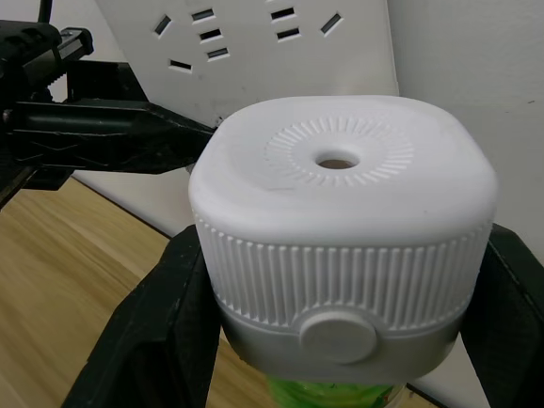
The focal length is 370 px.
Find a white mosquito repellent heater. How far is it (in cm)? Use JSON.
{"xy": [344, 234], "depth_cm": 5.7}
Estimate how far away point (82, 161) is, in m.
0.126
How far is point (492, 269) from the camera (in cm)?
7.3
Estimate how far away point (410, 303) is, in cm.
6.2
